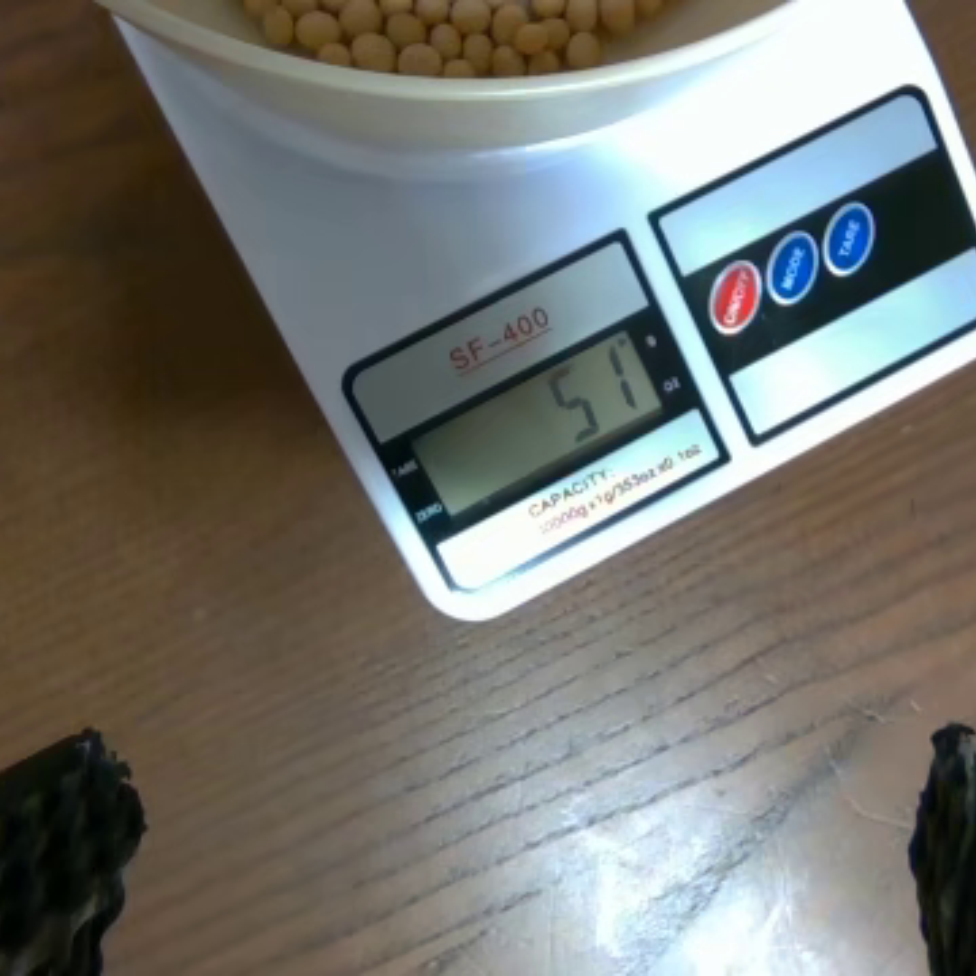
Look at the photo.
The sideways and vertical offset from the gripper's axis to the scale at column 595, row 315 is 1 cm right and 2 cm up.
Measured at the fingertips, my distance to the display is 11 cm.
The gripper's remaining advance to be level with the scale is 11 cm.
